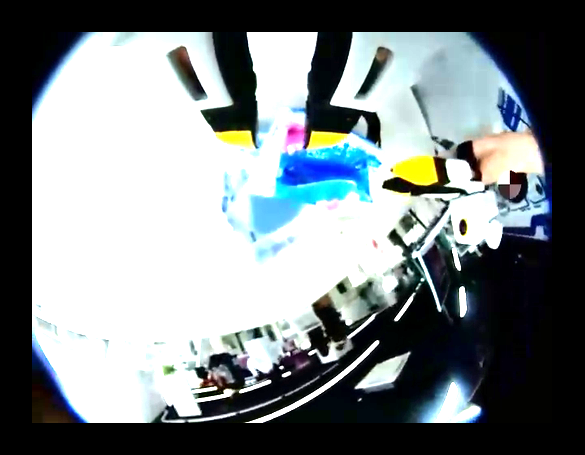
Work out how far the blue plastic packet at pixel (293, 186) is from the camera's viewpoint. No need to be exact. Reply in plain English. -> Roughly 140 millimetres from the viewpoint.
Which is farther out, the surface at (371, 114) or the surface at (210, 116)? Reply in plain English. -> The surface at (371, 114) is the farther one.
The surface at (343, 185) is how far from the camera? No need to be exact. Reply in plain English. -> Around 169 millimetres.
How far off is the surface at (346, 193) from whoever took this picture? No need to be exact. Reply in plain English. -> Somewhere near 187 millimetres.
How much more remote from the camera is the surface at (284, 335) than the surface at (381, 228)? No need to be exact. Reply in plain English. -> My estimate is 2456 millimetres.
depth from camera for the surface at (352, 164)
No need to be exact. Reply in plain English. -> Depth: 169 millimetres.
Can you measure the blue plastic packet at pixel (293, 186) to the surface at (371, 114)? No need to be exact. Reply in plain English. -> Estimated: 161 millimetres.
